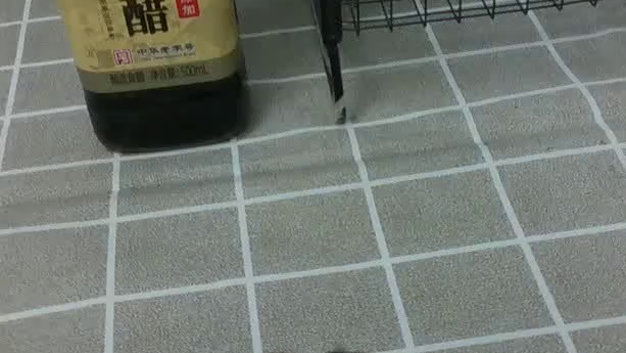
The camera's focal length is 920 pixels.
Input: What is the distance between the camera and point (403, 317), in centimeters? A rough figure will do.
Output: 30 centimeters
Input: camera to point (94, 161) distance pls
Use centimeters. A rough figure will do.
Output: 37 centimeters
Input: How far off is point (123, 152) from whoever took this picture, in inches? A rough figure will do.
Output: 15 inches
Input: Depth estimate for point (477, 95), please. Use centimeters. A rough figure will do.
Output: 40 centimeters
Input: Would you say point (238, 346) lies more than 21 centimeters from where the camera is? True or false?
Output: True
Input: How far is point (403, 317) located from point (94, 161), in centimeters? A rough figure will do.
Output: 15 centimeters
